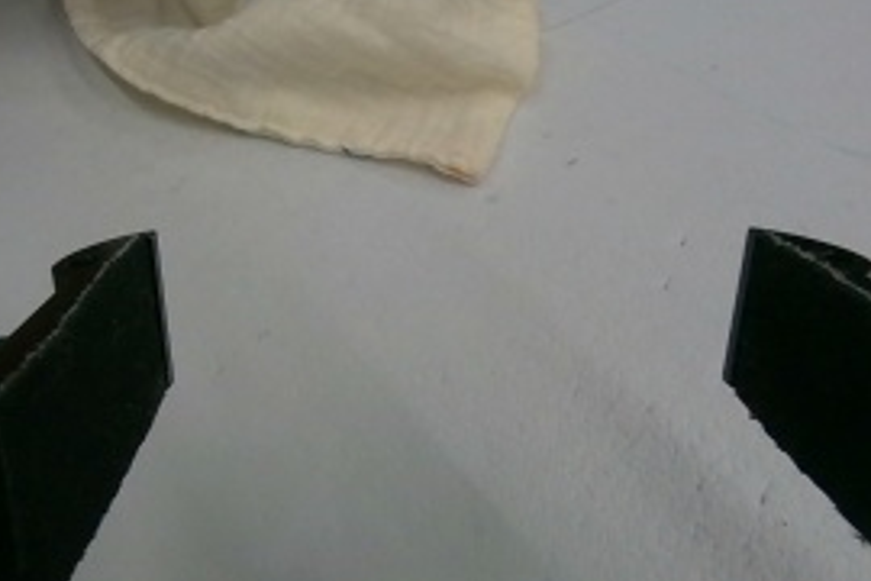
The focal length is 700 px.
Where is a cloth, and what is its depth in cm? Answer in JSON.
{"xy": [369, 14], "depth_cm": 22.8}
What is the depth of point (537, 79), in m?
0.253
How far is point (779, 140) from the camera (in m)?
0.234
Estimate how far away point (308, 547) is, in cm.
13.8
